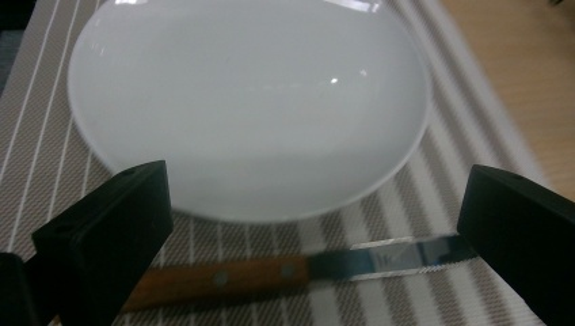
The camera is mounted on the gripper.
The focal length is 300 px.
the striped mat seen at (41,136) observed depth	155mm
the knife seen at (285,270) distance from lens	125mm
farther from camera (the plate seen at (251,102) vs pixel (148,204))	the plate seen at (251,102)
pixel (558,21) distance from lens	250mm
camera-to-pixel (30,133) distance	155mm
